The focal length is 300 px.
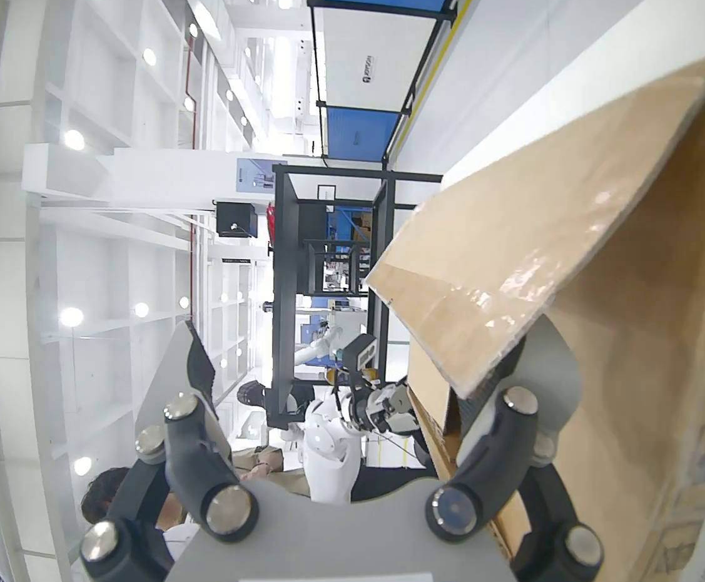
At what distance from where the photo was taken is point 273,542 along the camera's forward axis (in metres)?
0.058

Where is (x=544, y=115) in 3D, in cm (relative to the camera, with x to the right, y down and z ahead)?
(25.0, -22.8, 36.8)

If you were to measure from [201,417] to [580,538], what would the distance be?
9.1 centimetres

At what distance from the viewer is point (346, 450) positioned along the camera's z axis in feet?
1.746

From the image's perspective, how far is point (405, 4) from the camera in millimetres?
2084

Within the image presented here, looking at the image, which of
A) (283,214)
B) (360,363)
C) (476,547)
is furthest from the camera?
(283,214)

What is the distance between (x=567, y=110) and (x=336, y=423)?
544 mm

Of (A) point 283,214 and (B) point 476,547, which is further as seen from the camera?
(A) point 283,214

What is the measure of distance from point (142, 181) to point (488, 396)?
507.2cm

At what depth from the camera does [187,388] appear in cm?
8.8

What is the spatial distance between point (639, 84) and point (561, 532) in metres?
0.356

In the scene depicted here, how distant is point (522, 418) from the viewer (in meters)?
0.069

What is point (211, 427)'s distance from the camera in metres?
0.079

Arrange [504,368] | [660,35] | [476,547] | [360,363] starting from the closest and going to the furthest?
[476,547] → [504,368] → [660,35] → [360,363]

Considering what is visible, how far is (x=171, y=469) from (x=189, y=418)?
1.2 centimetres

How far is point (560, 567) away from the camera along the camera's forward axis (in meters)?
0.058

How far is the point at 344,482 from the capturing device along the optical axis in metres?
0.583

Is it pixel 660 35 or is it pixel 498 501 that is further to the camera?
pixel 660 35

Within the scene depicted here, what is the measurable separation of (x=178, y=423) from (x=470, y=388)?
79mm

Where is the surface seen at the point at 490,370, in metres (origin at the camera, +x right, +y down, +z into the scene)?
(0.039, 0.023, 0.086)

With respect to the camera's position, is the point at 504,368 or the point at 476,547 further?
the point at 504,368

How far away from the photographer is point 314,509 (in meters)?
0.062

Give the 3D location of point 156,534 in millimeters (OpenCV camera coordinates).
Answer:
(-46, 57, 70)
